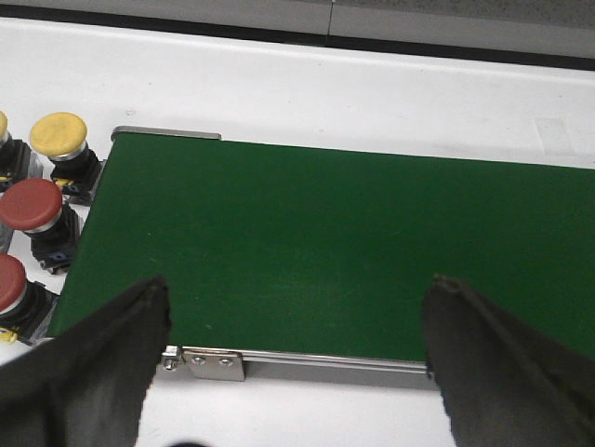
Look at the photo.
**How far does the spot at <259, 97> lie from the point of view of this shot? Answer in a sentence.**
The camera is 450 mm from the spot at <259, 97>.

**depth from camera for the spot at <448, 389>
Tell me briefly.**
103 mm or so.

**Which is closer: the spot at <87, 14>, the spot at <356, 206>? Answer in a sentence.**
The spot at <356, 206> is nearer.

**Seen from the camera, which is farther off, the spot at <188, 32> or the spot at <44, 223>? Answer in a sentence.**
The farther one is the spot at <188, 32>.

